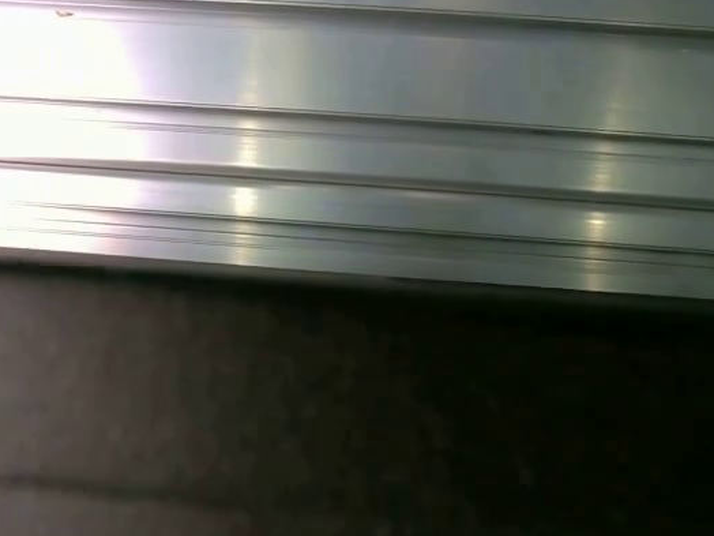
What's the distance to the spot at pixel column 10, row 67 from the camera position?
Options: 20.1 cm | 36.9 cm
20.1 cm
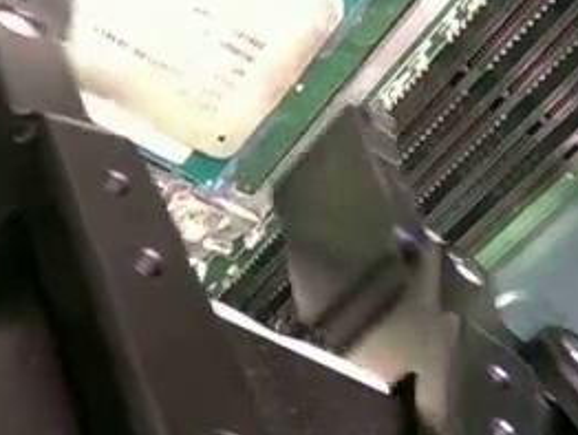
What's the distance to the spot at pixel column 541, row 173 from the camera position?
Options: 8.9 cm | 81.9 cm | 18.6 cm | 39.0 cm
18.6 cm
